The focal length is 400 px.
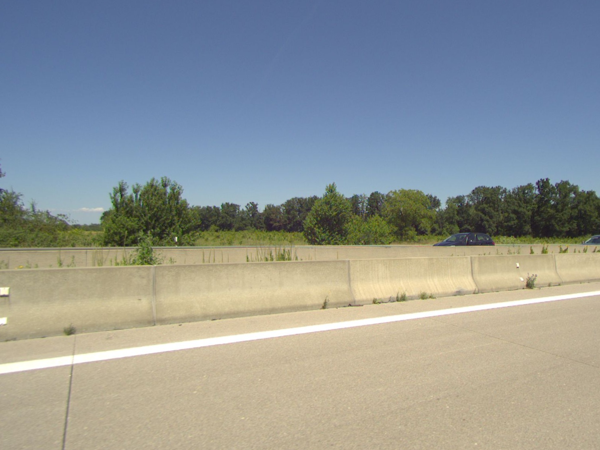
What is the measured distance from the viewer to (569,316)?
21.4 ft

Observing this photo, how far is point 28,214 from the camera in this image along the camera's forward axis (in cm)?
2884

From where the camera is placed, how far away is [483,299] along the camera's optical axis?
7.87 m

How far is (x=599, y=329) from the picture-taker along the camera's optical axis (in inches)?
221

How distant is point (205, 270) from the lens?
21.0ft

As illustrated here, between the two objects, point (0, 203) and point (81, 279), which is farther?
point (0, 203)

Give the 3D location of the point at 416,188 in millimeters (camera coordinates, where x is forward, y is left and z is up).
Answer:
(78655, -23396, 7044)

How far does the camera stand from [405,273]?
8.34 metres

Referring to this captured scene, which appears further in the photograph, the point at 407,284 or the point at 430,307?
the point at 407,284

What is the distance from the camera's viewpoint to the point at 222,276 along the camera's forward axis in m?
6.51

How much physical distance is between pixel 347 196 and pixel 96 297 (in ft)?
101

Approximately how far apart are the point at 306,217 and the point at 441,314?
28533 mm

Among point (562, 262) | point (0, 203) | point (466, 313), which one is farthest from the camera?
point (0, 203)

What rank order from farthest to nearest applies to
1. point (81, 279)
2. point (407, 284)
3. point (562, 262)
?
point (562, 262) > point (407, 284) > point (81, 279)

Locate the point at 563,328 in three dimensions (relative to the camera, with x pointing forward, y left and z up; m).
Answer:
(5.67, -3.90, -1.47)

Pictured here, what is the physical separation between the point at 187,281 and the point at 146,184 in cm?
2434

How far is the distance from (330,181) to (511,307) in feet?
91.6

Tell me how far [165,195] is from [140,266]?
85.6 ft

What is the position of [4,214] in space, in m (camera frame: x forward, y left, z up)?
(28.69, 20.41, 0.66)

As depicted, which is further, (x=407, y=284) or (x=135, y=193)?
(x=135, y=193)

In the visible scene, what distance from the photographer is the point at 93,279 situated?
571 centimetres

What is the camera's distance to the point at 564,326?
5771mm

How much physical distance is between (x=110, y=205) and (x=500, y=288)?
27.4 m
